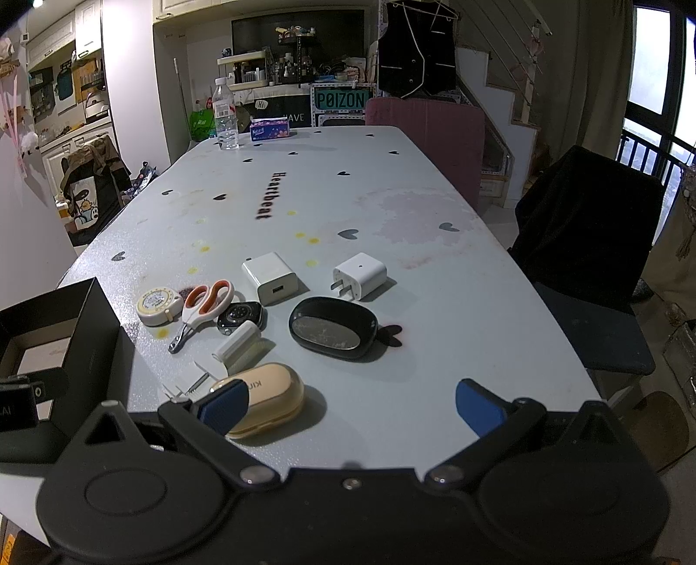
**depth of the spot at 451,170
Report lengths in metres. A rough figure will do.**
Close to 1.85 m.

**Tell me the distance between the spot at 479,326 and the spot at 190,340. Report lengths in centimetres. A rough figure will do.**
Close to 29 cm.

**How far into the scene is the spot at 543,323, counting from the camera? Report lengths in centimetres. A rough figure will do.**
Depth: 31 cm.

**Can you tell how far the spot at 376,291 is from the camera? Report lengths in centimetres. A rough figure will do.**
Around 34 cm.

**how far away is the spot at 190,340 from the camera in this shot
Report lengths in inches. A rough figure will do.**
The spot at 190,340 sits about 11 in away.

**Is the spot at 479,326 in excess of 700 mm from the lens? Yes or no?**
no

